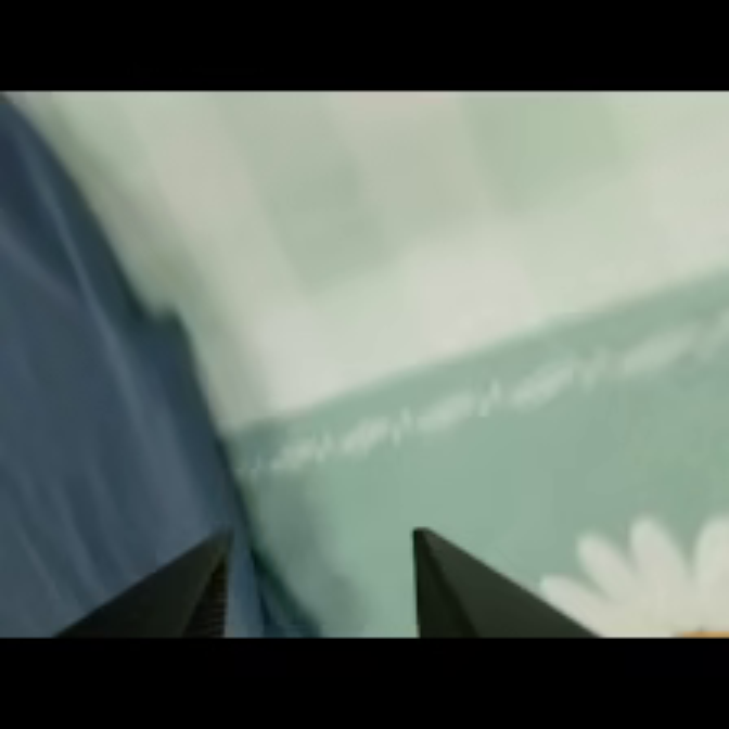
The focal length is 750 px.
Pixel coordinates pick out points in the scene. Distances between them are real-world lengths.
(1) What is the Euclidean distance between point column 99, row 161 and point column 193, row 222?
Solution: ~5.3cm
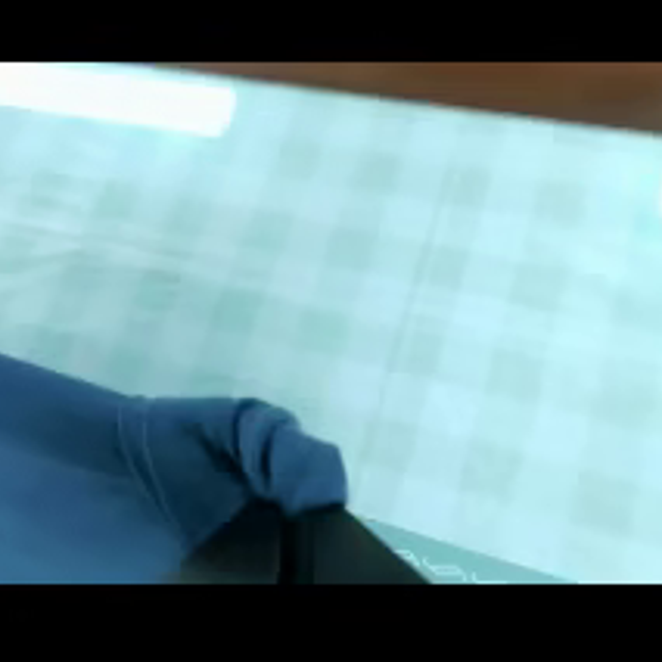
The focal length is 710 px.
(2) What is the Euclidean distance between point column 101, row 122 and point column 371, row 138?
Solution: ~27.6cm
